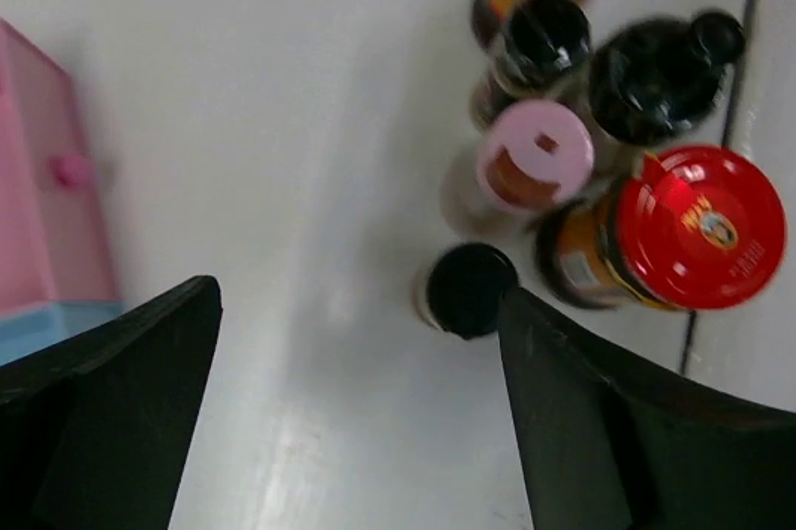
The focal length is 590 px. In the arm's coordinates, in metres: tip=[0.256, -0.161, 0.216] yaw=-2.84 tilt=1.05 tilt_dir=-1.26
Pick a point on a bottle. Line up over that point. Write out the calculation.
Bottle: pixel (540, 44)
Where the gripper would land: (372, 316)
Error right in the image ≈ 0.076 m
Error up in the image ≈ 0.120 m
Image right, in the arm's axes = (cos(yaw), sin(yaw)) = (cos(-2.84), sin(-2.84)) = (-0.955, -0.297)
Image up, in the arm's axes = (-sin(yaw), cos(yaw)) = (0.297, -0.955)
Move = error right · image right + error up · image up = 0.076 · (-0.955, -0.297) + 0.120 · (0.297, -0.955) = (-0.037, -0.137) m
Target = tip + move = (0.256, -0.161) + (-0.037, -0.137) = (0.219, -0.298) m
Distance to move = √((-0.037)² + (-0.137)²) = 0.142 m
Lined up before moving (within 0.02 m)? 0.142 ≥ 0.02, so no
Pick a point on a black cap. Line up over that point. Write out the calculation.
Black cap: pixel (467, 283)
Where the gripper would land: (372, 316)
Error right in the image ≈ 0.042 m
Error up in the image ≈ 0.012 m
Image right, in the arm's axes = (cos(yaw), sin(yaw)) = (cos(-2.84), sin(-2.84)) = (-0.955, -0.297)
Image up, in the arm's axes = (-sin(yaw), cos(yaw)) = (0.297, -0.955)
Move = error right · image right + error up · image up = 0.042 · (-0.955, -0.297) + 0.012 · (0.297, -0.955) = (-0.037, -0.024) m
Target = tip + move = (0.256, -0.161) + (-0.037, -0.024) = (0.219, -0.185) m
Distance to move = √((-0.037)² + (-0.024)²) = 0.044 m
Lined up before moving (within 0.02 m)? 0.044 ≥ 0.02, so no
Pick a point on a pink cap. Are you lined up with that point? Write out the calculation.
Pink cap: pixel (534, 157)
Where the gripper would land: (372, 316)
Error right in the image ≈ 0.072 m
Error up in the image ≈ 0.067 m
Image right, in the arm's axes = (cos(yaw), sin(yaw)) = (cos(-2.84), sin(-2.84)) = (-0.955, -0.297)
Image up, in the arm's axes = (-sin(yaw), cos(yaw)) = (0.297, -0.955)
Move = error right · image right + error up · image up = 0.072 · (-0.955, -0.297) + 0.067 · (0.297, -0.955) = (-0.049, -0.085) m
Target = tip + move = (0.256, -0.161) + (-0.049, -0.085) = (0.207, -0.246) m
Distance to move = √((-0.049)² + (-0.085)²) = 0.098 m
Lined up (within 0.02 m)? 0.098 ≥ 0.02, so no
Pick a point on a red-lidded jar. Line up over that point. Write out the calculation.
Red-lidded jar: pixel (684, 232)
Where the gripper would land: (372, 316)
Error right in the image ≈ 0.122 m
Error up in the image ≈ 0.029 m
Image right, in the arm's axes = (cos(yaw), sin(yaw)) = (cos(-2.84), sin(-2.84)) = (-0.955, -0.297)
Image up, in the arm's axes = (-sin(yaw), cos(yaw)) = (0.297, -0.955)
Move = error right · image right + error up · image up = 0.122 · (-0.955, -0.297) + 0.029 · (0.297, -0.955) = (-0.108, -0.064) m
Target = tip + move = (0.256, -0.161) + (-0.108, -0.064) = (0.148, -0.225) m
Distance to move = √((-0.108)² + (-0.064)²) = 0.126 m
Lined up before moving (within 0.02 m)? 0.126 ≥ 0.02, so no
